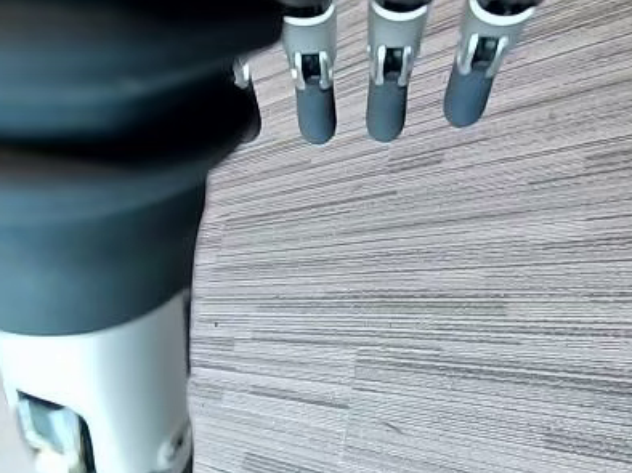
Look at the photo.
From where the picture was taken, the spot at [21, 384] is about 6.8 centimeters away.
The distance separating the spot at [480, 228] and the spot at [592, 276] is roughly 17.3 centimeters.
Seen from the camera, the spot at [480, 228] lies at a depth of 81.7 centimeters.
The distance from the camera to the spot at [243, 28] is 5.1 centimeters.
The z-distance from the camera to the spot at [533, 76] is 86.1 centimeters.
